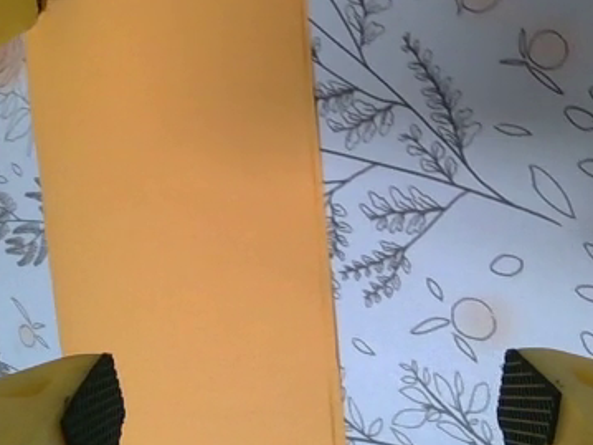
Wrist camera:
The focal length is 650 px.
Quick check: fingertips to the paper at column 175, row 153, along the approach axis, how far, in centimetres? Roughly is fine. 8
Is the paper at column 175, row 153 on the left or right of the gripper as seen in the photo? left
